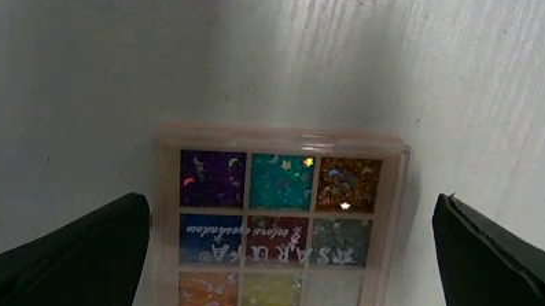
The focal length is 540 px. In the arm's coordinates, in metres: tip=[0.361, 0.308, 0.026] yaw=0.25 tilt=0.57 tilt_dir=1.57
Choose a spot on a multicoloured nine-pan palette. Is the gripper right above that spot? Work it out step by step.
Multicoloured nine-pan palette: pixel (275, 246)
Where the gripper would land: (287, 196)
Error right in the picture ≈ -0.004 m
Error up in the picture ≈ -0.016 m
Picture right, in the arm's axes = (cos(yaw), sin(yaw)) = (cos(0.25), sin(0.25)) = (0.969, 0.247)
Picture up, in the arm's axes = (-sin(yaw), cos(yaw)) = (-0.247, 0.969)
Move = error right · picture right + error up · picture up = -0.004 · (0.969, 0.247) + (-0.016) · (-0.247, 0.969) = (0.000, -0.016) m
Goal = tip + move = (0.361, 0.308) + (0.000, -0.016) = (0.361, 0.292) m
Length of the move = √(0.000² + (-0.016)²) = 0.016 m
Lined up (within 0.02 m)? 0.016 < 0.02, so yes
